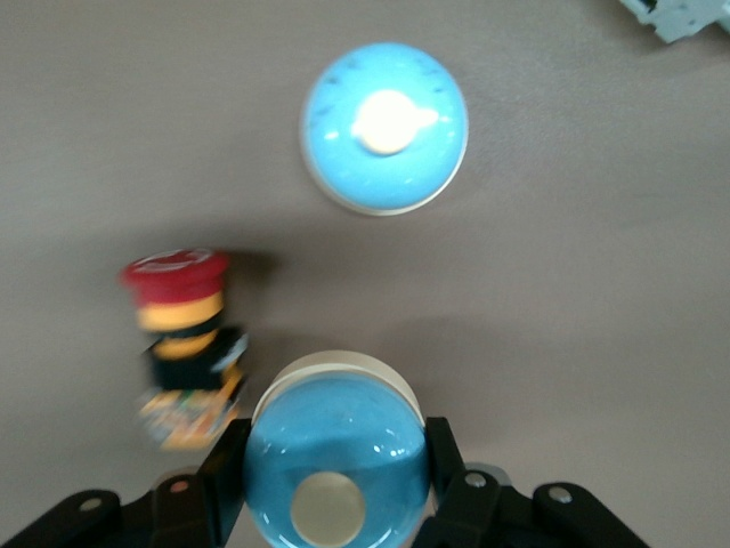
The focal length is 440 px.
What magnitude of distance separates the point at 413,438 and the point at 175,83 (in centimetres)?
16.3

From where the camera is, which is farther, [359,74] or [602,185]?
[602,185]

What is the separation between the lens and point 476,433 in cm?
20.7

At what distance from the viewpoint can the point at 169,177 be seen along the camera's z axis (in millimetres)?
186

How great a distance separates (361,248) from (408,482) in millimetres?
97

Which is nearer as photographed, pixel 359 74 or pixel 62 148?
pixel 359 74

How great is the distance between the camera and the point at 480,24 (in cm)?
17.1

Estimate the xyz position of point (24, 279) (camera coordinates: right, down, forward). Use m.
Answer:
(-0.154, 0.001, 0.196)

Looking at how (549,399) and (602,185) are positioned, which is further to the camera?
(549,399)

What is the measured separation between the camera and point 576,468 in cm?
21.0

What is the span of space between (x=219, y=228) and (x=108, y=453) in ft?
0.41

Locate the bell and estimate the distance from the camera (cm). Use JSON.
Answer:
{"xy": [339, 438], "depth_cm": 12.2}

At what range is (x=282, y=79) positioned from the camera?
0.18 metres

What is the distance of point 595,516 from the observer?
96mm

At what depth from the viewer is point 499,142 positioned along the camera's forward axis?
0.590ft

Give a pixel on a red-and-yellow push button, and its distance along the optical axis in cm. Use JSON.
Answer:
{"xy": [184, 344], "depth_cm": 17.4}

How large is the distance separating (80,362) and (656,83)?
27.6 centimetres

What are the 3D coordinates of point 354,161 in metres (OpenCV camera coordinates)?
(-0.004, -0.039, 0.149)

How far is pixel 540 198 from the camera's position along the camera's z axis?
0.604ft
